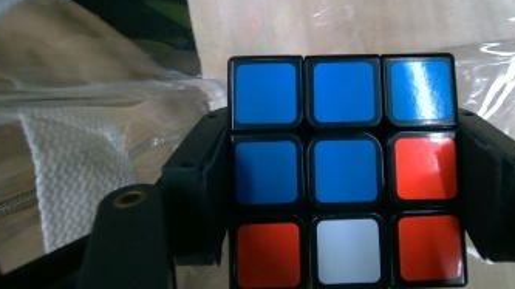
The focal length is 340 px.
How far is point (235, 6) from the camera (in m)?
0.248
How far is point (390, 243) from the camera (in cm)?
8.4
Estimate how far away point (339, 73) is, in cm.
8.8
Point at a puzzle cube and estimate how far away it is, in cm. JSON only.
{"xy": [341, 169], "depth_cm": 8.6}
